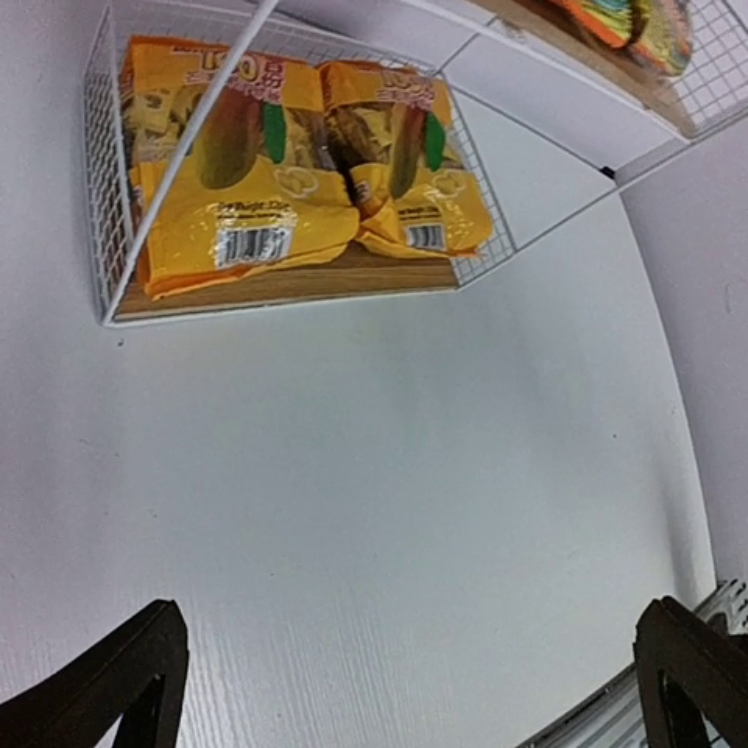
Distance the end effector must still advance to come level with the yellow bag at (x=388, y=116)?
33 cm.
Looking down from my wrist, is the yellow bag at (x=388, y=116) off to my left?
Yes.
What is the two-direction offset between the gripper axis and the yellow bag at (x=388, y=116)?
Left by 2 cm, up by 10 cm.
